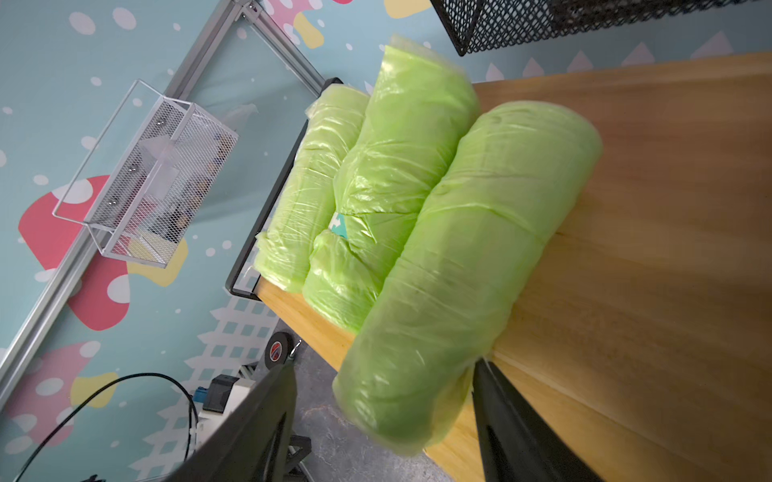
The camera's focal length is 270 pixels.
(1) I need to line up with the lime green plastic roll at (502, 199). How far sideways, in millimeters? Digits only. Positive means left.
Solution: -44
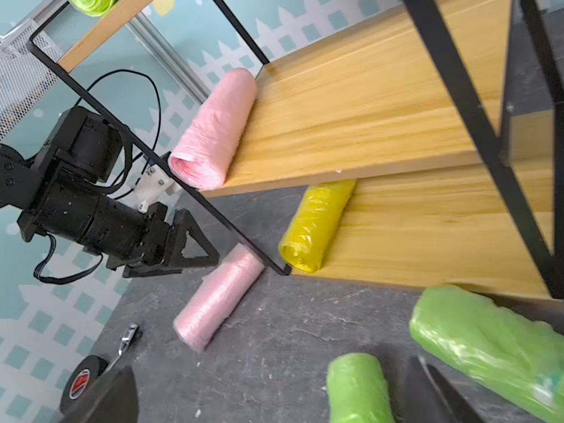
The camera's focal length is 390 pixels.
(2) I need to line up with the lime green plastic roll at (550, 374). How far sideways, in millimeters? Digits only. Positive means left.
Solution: -180
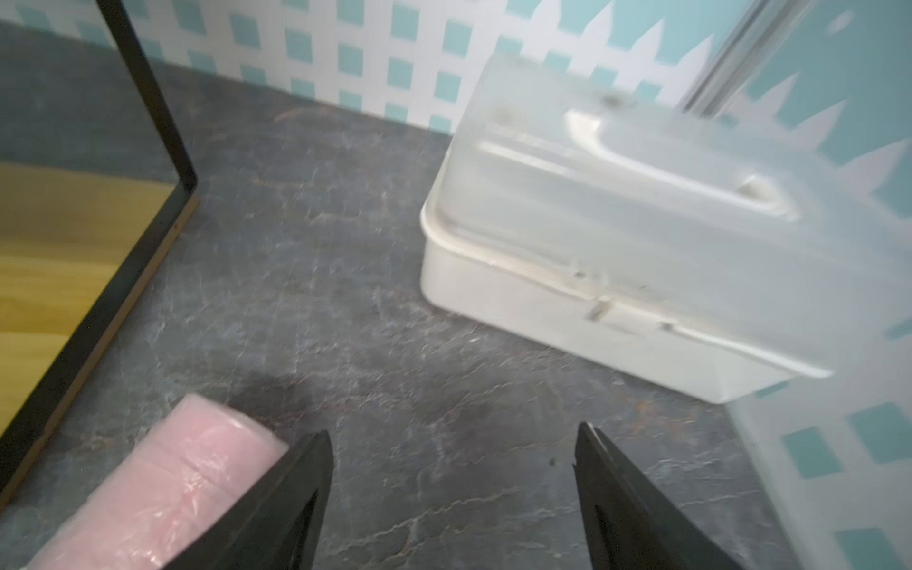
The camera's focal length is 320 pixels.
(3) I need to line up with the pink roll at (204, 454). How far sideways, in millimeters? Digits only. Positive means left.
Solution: +100
